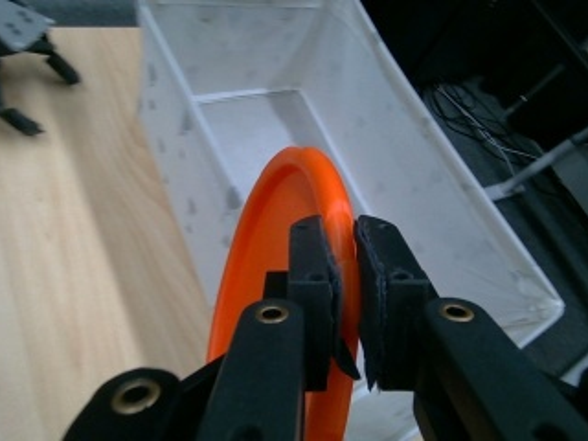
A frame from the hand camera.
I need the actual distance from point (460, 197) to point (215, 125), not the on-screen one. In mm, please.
345 millimetres
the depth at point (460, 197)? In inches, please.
18.2 inches
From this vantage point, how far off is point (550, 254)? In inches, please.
67.8 inches
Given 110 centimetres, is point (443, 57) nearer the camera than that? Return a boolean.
false
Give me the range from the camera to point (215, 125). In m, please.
0.576 metres
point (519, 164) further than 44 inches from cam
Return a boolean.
true
